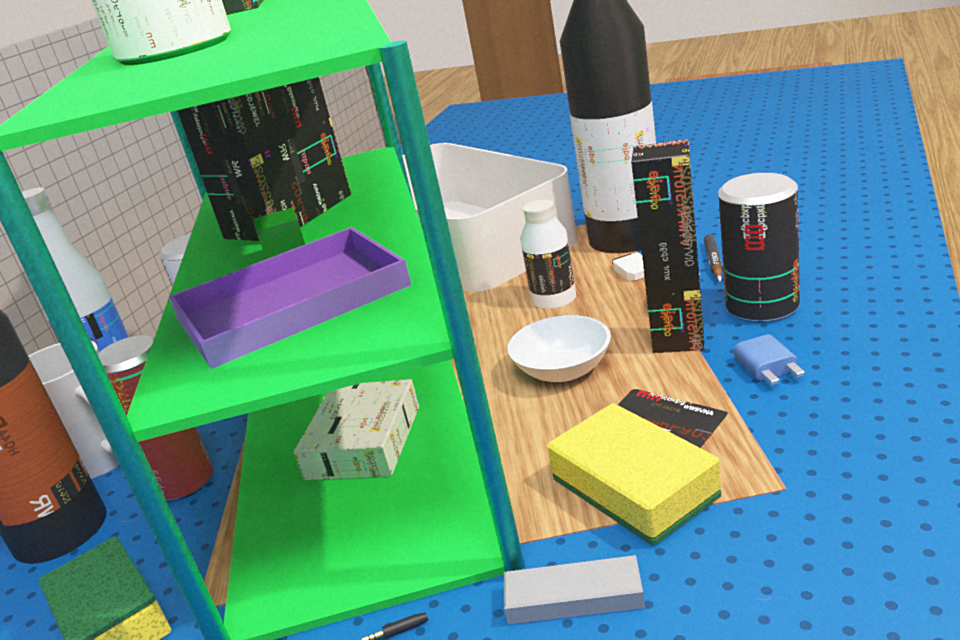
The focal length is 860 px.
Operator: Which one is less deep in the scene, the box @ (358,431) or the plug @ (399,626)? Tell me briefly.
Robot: The plug is closer to the camera.
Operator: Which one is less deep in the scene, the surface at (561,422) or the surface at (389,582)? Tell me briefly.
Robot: The surface at (389,582) is closer to the camera.
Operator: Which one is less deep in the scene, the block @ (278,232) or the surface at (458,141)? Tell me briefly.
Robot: The block @ (278,232) is closer to the camera.
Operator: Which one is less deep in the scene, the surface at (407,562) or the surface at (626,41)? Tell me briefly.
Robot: The surface at (407,562) is closer to the camera.
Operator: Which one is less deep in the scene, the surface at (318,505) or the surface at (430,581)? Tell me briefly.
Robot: The surface at (430,581) is closer to the camera.
